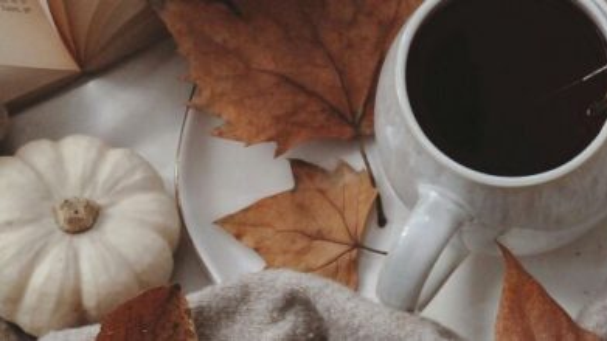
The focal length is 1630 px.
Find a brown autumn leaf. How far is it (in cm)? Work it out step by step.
Position in the image: (309, 222)
Edges: (236, 237), (370, 208)
Apparent size = √((370 − 236)² + (237 − 208)²) = 137 px
True size ≈ 6.0 cm
Depth = focal length × true size / apparent size = 1630 × 6.0 / 137 = 71.4 cm
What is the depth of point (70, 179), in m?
0.714
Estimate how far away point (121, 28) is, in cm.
73.4
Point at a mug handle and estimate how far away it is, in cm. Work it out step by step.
Position in the image: (419, 247)
Edges: (388, 306), (446, 196)
Apparent size = √((446 − 388)² + (306 − 196)²) = 124 px
True size ≈ 4.8 cm
Depth = focal length × true size / apparent size = 1630 × 4.8 / 124 = 63.1 cm
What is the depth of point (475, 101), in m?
0.647
